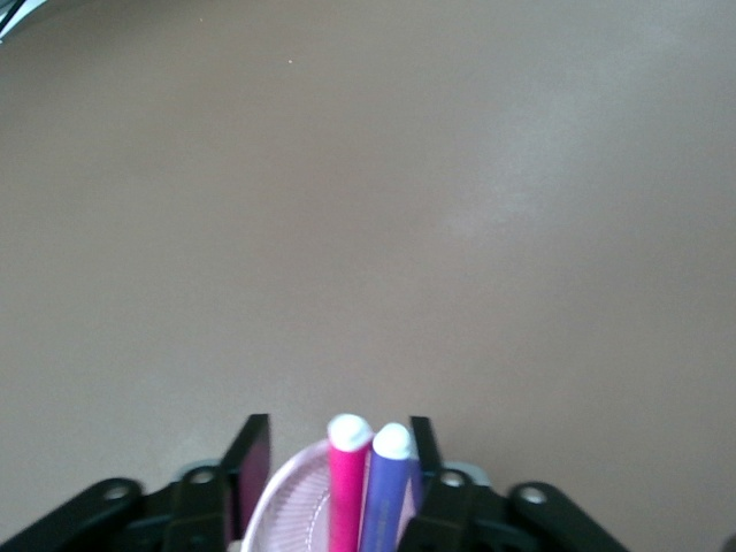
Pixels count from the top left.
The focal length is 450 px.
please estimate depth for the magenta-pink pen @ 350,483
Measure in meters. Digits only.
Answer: 0.157
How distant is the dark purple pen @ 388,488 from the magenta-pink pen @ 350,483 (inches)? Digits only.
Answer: 0.6
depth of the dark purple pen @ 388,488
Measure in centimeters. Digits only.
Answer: 15.1
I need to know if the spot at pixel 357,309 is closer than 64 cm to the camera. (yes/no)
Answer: Yes
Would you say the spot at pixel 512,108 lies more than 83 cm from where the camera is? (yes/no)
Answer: No
